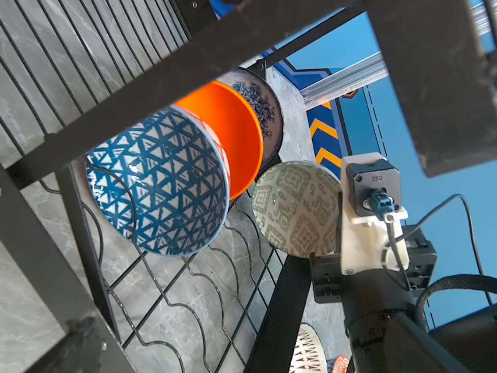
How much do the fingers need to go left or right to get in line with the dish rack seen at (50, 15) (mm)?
164 mm to the left, approximately.
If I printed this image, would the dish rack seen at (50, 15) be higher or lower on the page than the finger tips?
In the image, the dish rack seen at (50, 15) appears higher than the finger tips.
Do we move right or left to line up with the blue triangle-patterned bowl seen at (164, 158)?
Pretty sure it's left.
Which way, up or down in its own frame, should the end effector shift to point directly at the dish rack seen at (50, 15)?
Go up.
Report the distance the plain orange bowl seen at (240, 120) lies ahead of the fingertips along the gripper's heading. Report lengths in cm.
I'd say 19.7 cm.
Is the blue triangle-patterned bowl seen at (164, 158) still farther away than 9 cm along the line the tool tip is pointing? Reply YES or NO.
YES
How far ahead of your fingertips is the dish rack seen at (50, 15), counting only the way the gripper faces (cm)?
Roughly 22.0 cm ahead of the tips.
